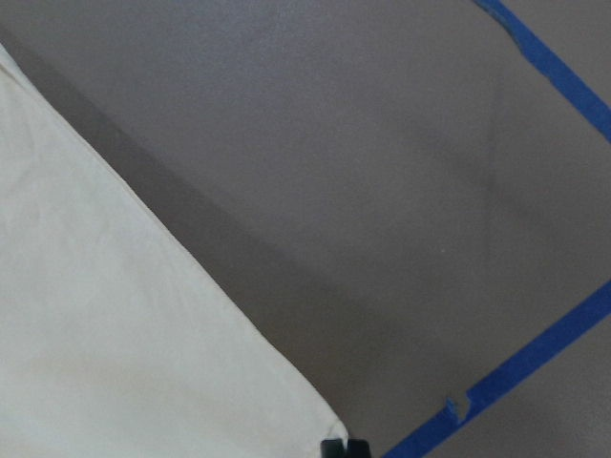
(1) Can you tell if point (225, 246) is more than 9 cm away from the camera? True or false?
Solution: true
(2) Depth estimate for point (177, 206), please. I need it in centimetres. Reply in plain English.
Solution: Point (177, 206) sits 22.1 cm from the camera.
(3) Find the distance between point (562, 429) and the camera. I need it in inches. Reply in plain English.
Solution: Point (562, 429) has a depth from the camera of 7.1 in.
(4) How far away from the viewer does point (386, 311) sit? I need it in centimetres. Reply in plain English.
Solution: The z-distance from the camera to point (386, 311) is 19.9 cm.
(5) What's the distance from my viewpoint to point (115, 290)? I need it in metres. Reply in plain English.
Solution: The range from the camera to point (115, 290) is 0.219 m.
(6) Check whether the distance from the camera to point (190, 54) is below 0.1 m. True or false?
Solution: false
